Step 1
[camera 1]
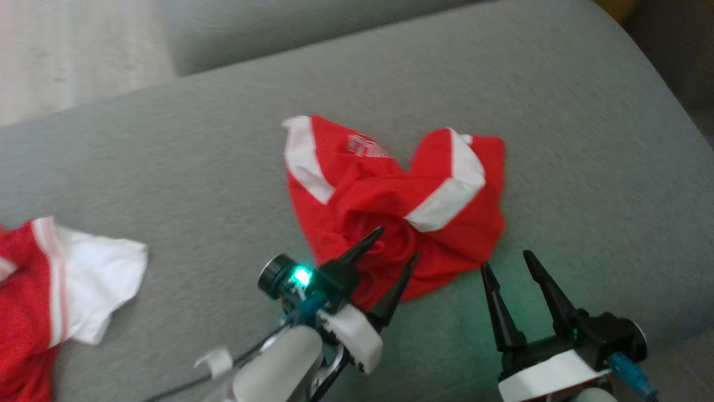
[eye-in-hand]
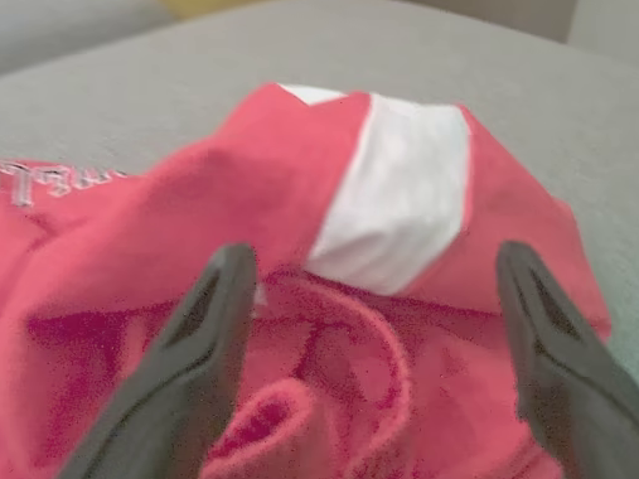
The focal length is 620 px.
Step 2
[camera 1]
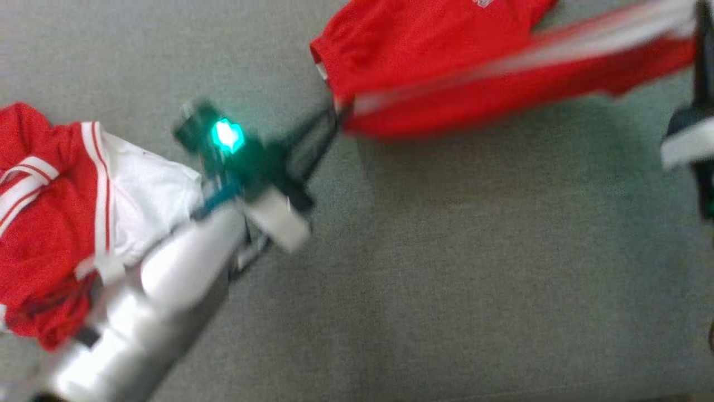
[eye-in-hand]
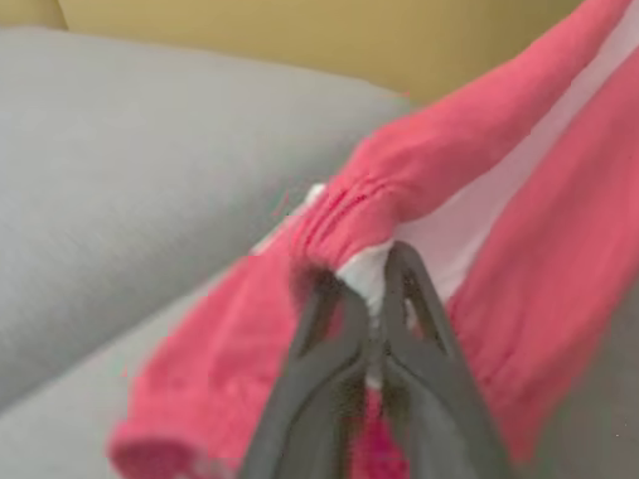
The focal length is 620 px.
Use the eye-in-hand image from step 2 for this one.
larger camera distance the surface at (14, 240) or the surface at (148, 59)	surface at (148, 59)
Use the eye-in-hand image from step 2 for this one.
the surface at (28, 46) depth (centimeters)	106
